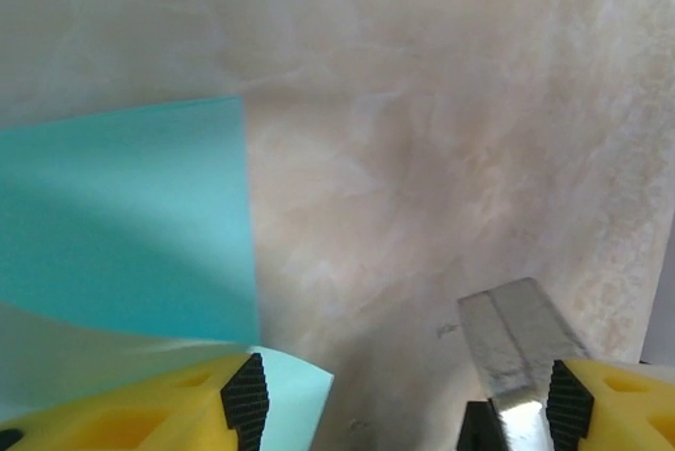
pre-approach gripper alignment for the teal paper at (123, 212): 2.2 inches to the left and 1.0 inches up
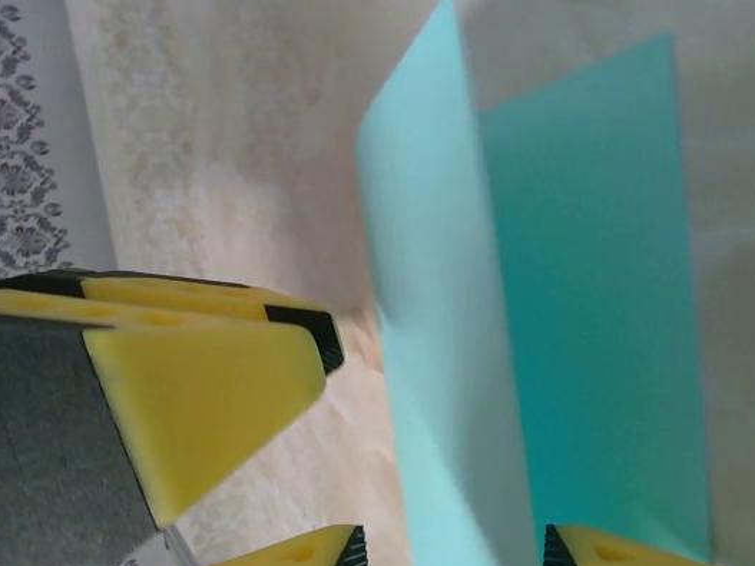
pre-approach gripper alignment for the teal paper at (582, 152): 0.9 inches to the right and 2.3 inches up
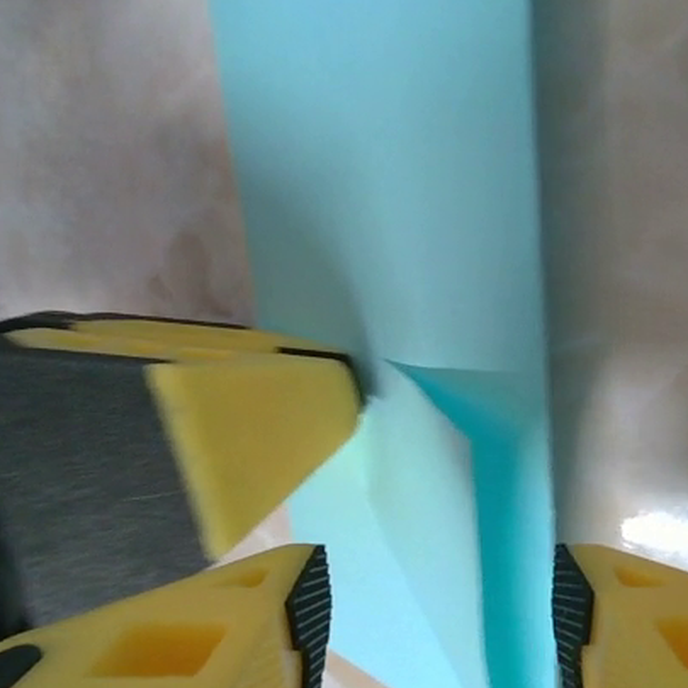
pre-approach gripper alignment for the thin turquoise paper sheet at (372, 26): 0.5 inches to the left and 2.7 inches up
